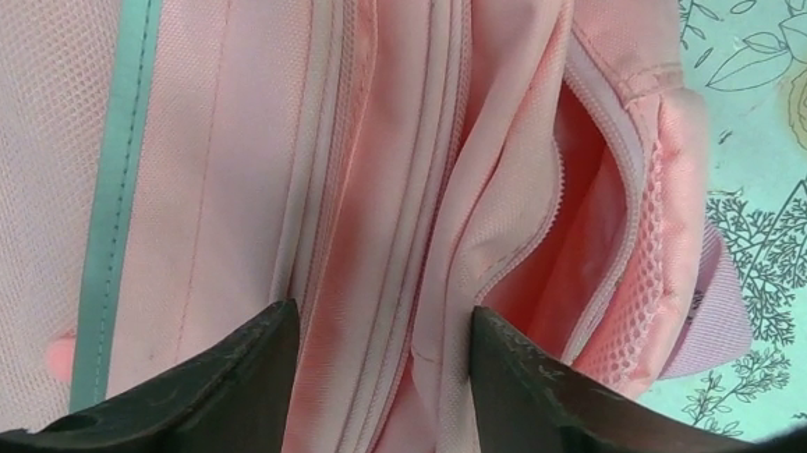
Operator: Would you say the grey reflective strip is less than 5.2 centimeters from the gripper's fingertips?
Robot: No.
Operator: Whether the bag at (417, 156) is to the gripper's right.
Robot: Yes.
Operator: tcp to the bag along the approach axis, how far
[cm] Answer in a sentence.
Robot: Only counting the approach direction, the bag is forward of the fingertip plane by 2.7 centimeters.
